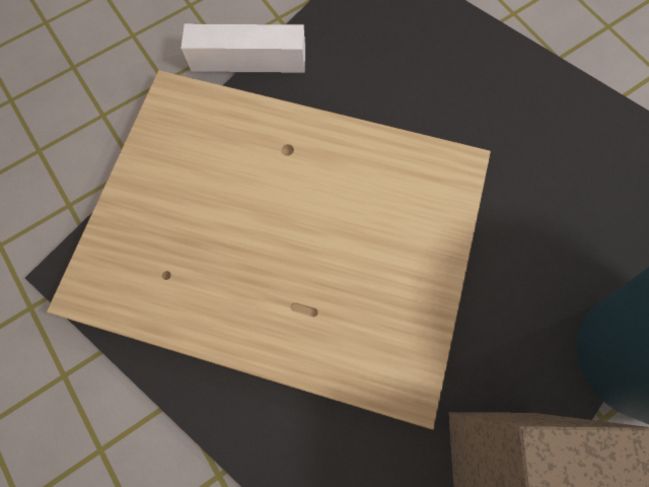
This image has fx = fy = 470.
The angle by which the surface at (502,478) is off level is 90°.
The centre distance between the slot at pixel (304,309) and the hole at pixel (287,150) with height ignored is 9.0 centimeters.
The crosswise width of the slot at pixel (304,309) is 0.4 centimeters.
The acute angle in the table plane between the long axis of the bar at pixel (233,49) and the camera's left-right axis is 1°.
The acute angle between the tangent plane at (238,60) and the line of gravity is 0°.
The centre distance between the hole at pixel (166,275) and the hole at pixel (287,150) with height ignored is 9.4 centimeters.
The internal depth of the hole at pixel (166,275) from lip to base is 0.5 centimeters.
